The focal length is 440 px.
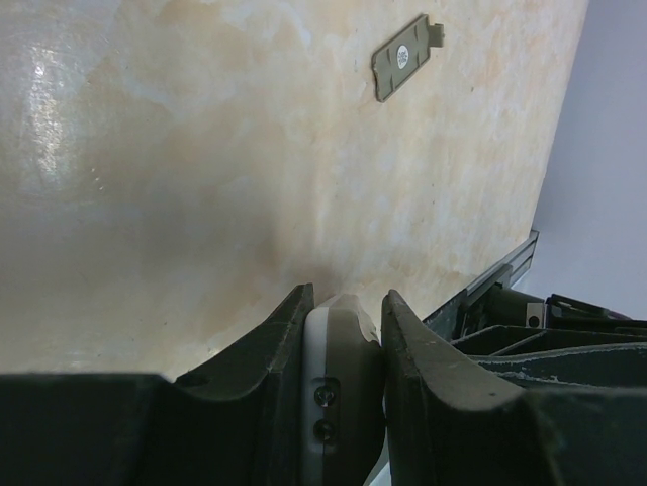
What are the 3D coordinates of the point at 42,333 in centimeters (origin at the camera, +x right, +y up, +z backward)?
(-7.2, -2.3, -11.5)

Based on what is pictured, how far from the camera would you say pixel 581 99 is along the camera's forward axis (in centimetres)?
68.3

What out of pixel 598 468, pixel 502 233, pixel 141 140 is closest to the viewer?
pixel 598 468

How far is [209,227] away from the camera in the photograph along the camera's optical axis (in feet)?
0.492

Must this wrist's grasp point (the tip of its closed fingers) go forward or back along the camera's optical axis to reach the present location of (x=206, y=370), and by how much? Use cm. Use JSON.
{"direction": "back", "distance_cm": 6.7}

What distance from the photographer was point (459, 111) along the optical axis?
0.308 meters

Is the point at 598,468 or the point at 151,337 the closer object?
the point at 598,468

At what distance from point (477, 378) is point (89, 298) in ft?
0.339

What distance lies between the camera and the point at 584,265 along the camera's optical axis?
72.7cm

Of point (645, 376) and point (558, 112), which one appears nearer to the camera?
point (645, 376)

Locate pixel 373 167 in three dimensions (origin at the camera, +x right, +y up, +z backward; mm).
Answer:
(27, 40, -230)

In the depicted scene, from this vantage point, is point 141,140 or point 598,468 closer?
point 598,468

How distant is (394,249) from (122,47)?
0.661ft

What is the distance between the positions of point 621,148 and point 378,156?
24.67 inches

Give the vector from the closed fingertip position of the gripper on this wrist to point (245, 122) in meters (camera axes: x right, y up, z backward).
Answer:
(-0.034, 0.060, -0.001)

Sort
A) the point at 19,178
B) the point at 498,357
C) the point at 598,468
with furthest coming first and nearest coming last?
the point at 498,357
the point at 19,178
the point at 598,468

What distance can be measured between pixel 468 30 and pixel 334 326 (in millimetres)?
255

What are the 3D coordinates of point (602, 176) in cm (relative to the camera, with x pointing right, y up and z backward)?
(45.5, 10.8, -68.6)

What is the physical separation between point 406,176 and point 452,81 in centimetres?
7.6

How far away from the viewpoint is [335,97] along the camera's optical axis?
0.611ft

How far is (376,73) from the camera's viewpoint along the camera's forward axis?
204mm

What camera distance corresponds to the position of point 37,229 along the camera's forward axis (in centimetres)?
10.7

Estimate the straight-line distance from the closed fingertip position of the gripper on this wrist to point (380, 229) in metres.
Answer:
0.113

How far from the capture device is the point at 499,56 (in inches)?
13.65

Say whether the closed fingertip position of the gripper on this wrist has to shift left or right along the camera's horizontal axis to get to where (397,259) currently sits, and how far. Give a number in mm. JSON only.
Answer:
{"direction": "right", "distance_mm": 42}

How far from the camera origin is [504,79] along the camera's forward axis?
1.227 ft

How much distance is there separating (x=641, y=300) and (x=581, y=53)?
41.1 centimetres
